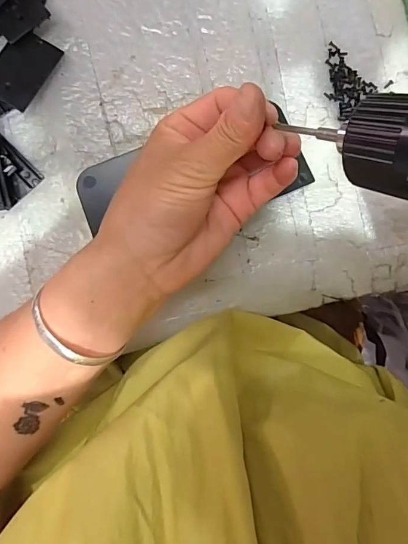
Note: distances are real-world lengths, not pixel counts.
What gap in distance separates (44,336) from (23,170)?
144 millimetres

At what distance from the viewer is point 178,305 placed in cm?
31.2

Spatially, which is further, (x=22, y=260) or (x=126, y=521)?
(x=22, y=260)

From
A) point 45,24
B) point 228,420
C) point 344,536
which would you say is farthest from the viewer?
point 45,24

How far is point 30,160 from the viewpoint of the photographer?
11.57 inches

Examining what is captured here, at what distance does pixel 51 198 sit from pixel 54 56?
0.348 feet

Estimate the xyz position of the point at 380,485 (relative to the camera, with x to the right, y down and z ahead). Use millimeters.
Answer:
(70, 82, 168)

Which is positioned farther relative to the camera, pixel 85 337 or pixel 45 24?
pixel 45 24

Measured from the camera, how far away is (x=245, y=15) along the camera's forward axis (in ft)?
0.93

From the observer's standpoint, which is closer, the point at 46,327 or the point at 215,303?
the point at 46,327

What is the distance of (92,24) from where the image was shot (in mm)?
282

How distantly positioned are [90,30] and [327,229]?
240mm

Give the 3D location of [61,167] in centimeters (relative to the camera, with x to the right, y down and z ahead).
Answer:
(-10.7, -8.1, 29.7)

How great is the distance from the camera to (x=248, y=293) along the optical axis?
0.32 metres

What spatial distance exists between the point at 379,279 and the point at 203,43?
236 millimetres

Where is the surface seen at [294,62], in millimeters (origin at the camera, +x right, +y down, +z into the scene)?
(73, -168, 291)

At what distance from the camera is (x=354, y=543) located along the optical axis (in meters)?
0.16

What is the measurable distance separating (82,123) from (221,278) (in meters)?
0.16

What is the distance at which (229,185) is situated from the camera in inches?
8.45

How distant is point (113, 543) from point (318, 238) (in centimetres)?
23.0

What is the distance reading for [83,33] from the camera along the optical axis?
28.3cm

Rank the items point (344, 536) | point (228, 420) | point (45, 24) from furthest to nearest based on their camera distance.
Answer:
point (45, 24) > point (228, 420) > point (344, 536)

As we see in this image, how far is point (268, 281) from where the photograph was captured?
317mm
